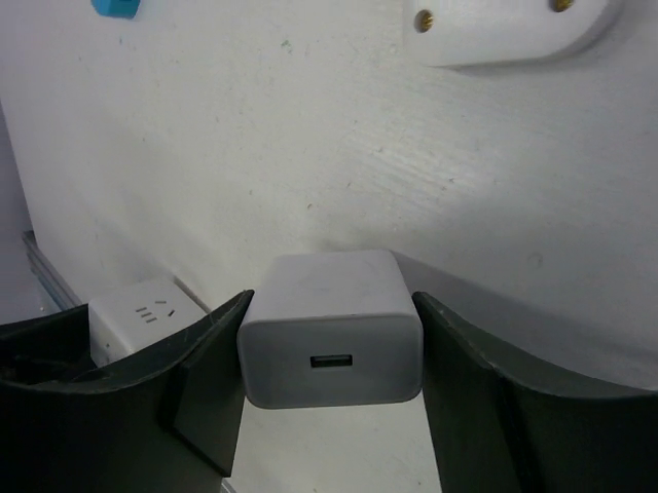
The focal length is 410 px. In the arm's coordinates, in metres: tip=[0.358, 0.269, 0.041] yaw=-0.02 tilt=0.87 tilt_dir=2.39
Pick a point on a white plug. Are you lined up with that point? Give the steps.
White plug: at (448, 33)
Spot straight below the gripper: (385, 274)
Error right in the picture ≈ 0.030 m
Error up in the picture ≈ 0.088 m
Picture right, in the arm's axes = (cos(yaw), sin(yaw)) = (cos(-0.02), sin(-0.02)) = (1.000, -0.020)
Picture up, in the arm's axes = (-sin(yaw), cos(yaw)) = (0.020, 1.000)
Move = error right * picture right + error up * picture up = 0.030 * (1.000, -0.020) + 0.088 * (0.020, 1.000) = (0.032, 0.087) m
Target = tip + move = (0.358, 0.269) + (0.032, 0.087) = (0.390, 0.356) m
Length of the move = sqrt(0.032^2 + 0.087^2) = 0.093 m
Lined up (within 0.02 m)? 0.093 >= 0.02, so no
